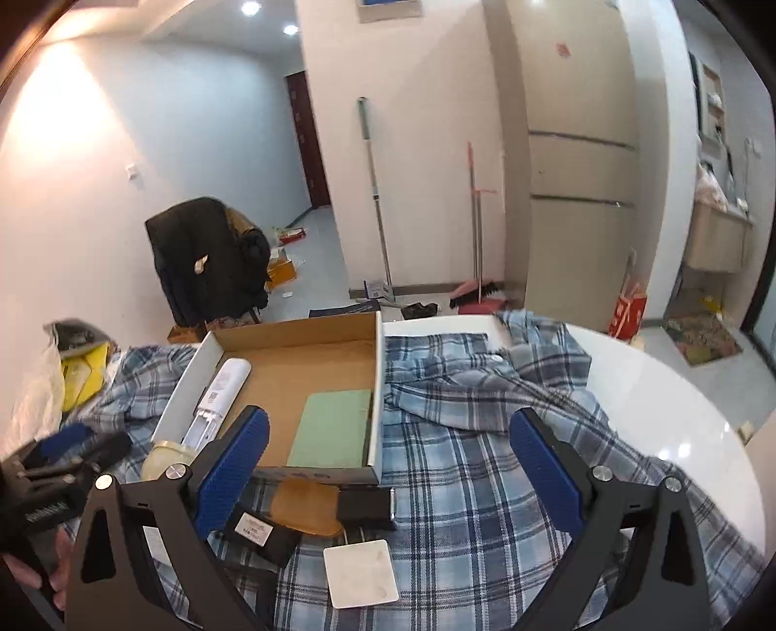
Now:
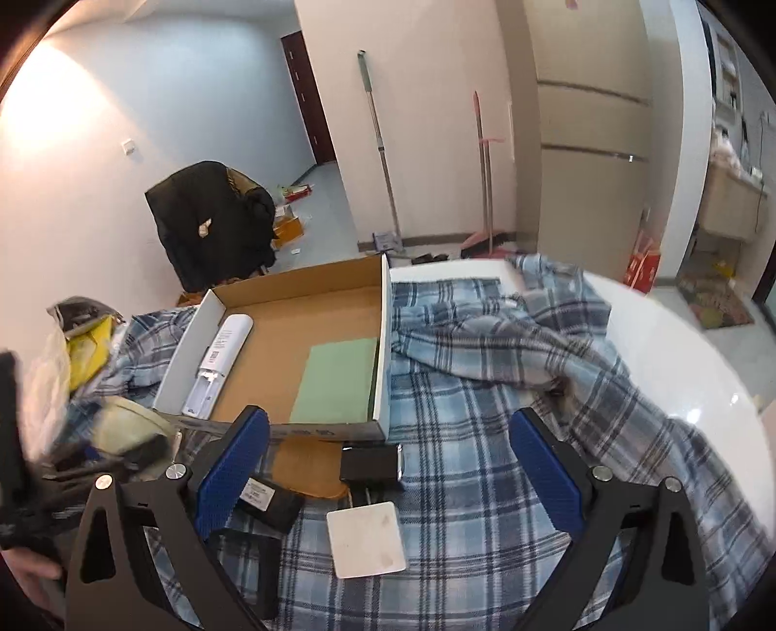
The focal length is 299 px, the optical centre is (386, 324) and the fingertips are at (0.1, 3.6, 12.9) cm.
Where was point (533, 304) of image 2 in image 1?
[518, 358]
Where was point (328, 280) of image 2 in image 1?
[324, 332]
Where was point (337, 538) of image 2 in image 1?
[333, 571]
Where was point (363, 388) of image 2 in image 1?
[357, 435]
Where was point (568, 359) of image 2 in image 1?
[548, 409]
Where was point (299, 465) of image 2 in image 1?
[296, 505]
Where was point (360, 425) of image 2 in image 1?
[355, 470]
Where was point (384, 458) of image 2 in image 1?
[378, 499]
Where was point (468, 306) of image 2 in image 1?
[457, 361]
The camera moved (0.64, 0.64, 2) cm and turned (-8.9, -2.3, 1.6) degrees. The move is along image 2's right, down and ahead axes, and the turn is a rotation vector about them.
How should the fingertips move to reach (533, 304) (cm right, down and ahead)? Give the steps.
Same point in image 1: (518, 358)
Lens distortion: small
Without the rotation = (518, 358) rotated by (8.9, 2.3, -1.6) degrees = (532, 308)
Disparity in y = 308 - 304 = 4 px, too small to triangulate
Depth by eye ≈ 26.3 cm
Right of the camera ≈ 14.1 cm
Down from the camera ≈ -1.9 cm
From the fingertips = (right, down, depth) - fingertips = (14.1, -1.9, 26.3) - (0.1, 3.6, 12.9) = (14.0, -5.5, 13.4) cm
Between the fingers? no
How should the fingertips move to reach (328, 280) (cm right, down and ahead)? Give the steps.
Same point in image 1: (324, 332)
Lens distortion: small
Without the rotation = (324, 332) rotated by (8.9, 2.3, -1.6) degrees = (336, 287)
Disparity in x = 336 - 328 = 8 px, too small to triangulate
Depth by eye ≈ 33.4 cm
Right of the camera = (x - centre x) * depth / focal length = (328 - 386) * 33.4 / 299 = -6.5 cm
Down from the camera = (y - centre y) * depth / focal length = (280 - 324) * 33.4 / 299 = -4.9 cm
From the fingertips = (right, down, depth) - fingertips = (-6.5, -4.9, 33.4) - (0.1, 3.6, 12.9) = (-6.6, -8.5, 20.5) cm
Between the fingers? no
